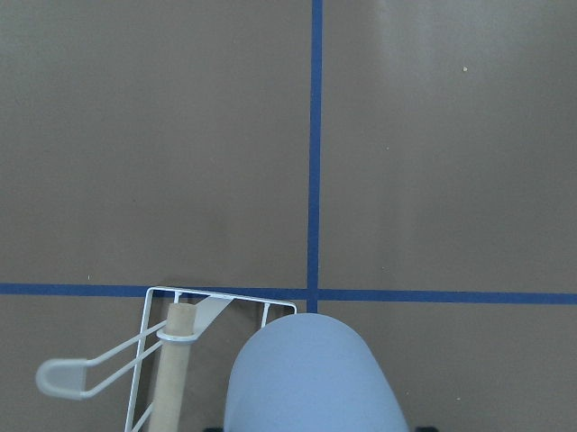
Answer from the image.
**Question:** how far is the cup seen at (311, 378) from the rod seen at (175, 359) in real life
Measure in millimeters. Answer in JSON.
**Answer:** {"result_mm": 83}

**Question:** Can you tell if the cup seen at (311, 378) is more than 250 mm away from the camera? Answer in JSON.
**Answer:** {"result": false}

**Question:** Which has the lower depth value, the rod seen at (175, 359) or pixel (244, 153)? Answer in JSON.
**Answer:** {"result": "rod seen at (175, 359)"}

